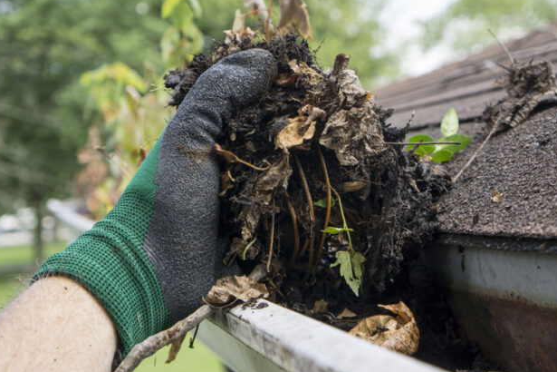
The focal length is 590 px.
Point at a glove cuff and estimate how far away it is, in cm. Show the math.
Position in the image: (120, 262)
Opposite edges: (123, 353), (158, 142)
Size in pixels = sqrt((158 - 123)^2 + (353 - 142)^2) = 214 px
Physical size ≈ 10.5 cm
Depth = focal length * physical size / size in pixels = 590 * 10.5 / 214 = 28.9 cm
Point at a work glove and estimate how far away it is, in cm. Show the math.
Position in the image: (167, 212)
Opposite edges: (120, 348), (248, 52)
Size in pixels = sqrt((248 - 120)^2 + (348 - 52)^2) = 322 px
Physical size ≈ 16.5 cm
Depth = focal length * physical size / size in pixels = 590 * 16.5 / 322 = 30.2 cm
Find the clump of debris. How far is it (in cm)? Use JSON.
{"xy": [335, 186], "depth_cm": 31.1}
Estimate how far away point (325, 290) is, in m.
0.317
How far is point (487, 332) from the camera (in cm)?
27.5
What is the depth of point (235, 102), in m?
0.315
